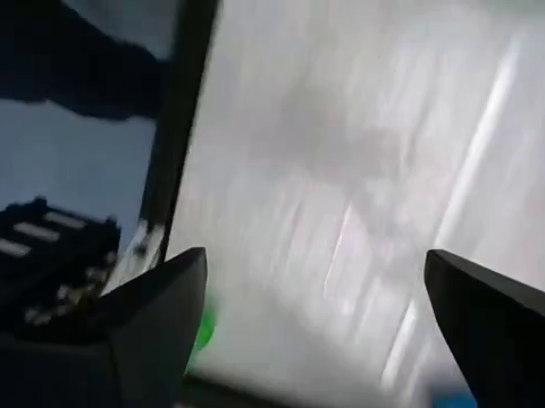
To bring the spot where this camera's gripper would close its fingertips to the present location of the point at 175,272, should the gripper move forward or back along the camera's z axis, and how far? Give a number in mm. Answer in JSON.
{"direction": "back", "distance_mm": 25}

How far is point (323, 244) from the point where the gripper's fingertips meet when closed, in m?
0.140

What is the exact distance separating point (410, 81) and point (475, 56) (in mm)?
38

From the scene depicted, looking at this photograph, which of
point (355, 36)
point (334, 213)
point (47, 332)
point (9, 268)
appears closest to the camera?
point (47, 332)

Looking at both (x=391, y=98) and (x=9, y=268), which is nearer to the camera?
(x=391, y=98)

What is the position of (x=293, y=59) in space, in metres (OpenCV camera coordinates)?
(0.013, -0.087, 0.220)

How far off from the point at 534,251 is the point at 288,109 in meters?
0.182

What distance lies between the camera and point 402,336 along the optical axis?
10.06 inches

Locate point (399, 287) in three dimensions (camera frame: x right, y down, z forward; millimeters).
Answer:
(87, 57, 247)

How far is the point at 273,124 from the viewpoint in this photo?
232 mm

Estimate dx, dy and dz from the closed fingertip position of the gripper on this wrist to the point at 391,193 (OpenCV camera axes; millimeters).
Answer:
(61, -26, 123)

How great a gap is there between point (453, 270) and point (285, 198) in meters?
0.157

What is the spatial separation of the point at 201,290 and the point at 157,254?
0.165m

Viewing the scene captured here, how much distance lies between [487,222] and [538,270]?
48mm

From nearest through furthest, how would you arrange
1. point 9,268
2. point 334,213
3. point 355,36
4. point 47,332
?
point 47,332, point 355,36, point 334,213, point 9,268

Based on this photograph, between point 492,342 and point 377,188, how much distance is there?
160 mm

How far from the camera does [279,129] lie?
23.2 cm

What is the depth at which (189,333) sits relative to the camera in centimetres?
9.0

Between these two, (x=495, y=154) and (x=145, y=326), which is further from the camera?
(x=495, y=154)

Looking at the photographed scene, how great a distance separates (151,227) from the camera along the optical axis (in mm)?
262

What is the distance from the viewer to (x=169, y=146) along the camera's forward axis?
0.808 feet

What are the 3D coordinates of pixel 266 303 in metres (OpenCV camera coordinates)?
(-0.004, 0.071, 0.264)

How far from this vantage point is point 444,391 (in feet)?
0.860

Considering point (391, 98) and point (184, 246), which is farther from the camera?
point (184, 246)

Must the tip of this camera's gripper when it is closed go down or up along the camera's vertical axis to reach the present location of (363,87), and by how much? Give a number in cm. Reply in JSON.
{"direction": "up", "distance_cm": 8.9}

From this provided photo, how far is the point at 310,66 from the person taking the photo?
220 mm

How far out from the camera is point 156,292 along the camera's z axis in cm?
7.4
